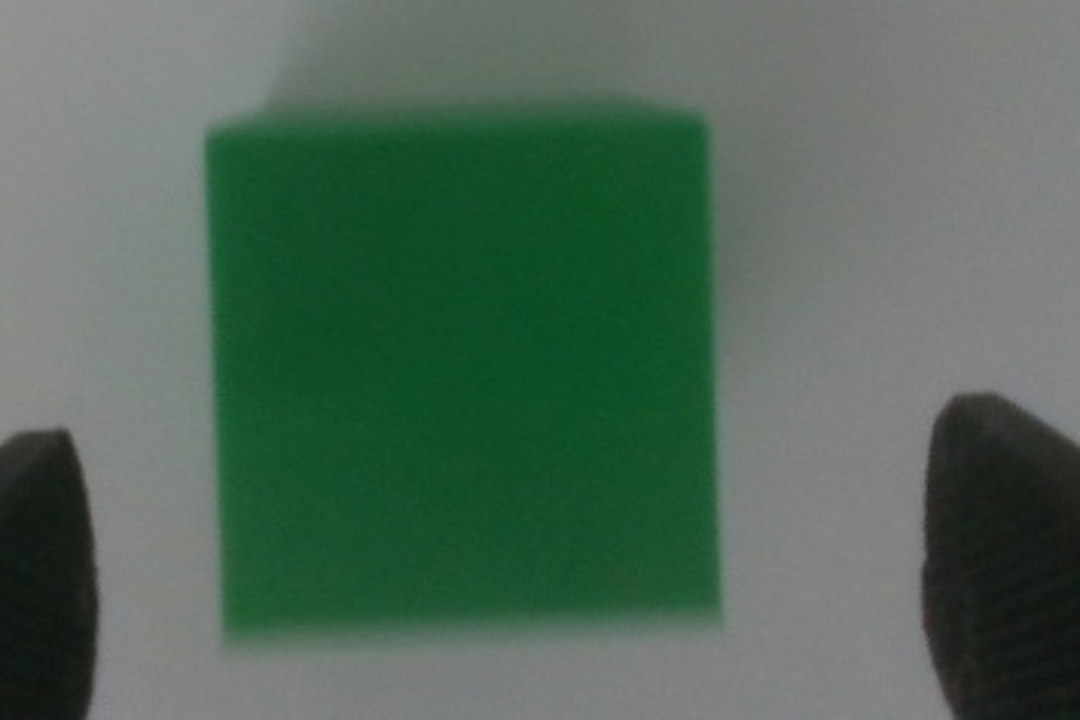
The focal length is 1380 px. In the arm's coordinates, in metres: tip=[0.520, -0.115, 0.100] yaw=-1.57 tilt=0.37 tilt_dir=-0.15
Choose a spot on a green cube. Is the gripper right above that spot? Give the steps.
Green cube: at (465, 279)
Going straight down, the gripper lands at: (510, 438)
Gap right in the image ≈ -0.004 m
Gap up in the image ≈ 0.018 m
Image right, in the arm's axes = (cos(yaw), sin(yaw)) = (cos(-1.57), sin(-1.57)) = (0.001, -1.000)
Image up, in the arm's axes = (-sin(yaw), cos(yaw)) = (1.000, 0.001)
Move = gap right × image right + gap up × image up = -0.004 × (0.001, -1.000) + 0.018 × (1.000, 0.001) = (0.018, 0.004) m
Target = tip + move = (0.520, -0.115) + (0.018, 0.004) = (0.538, -0.111) m
Length of the move = √(0.018² + 0.004²) = 0.018 m
Lined up (within 0.02 m)? 0.018 < 0.02, so yes
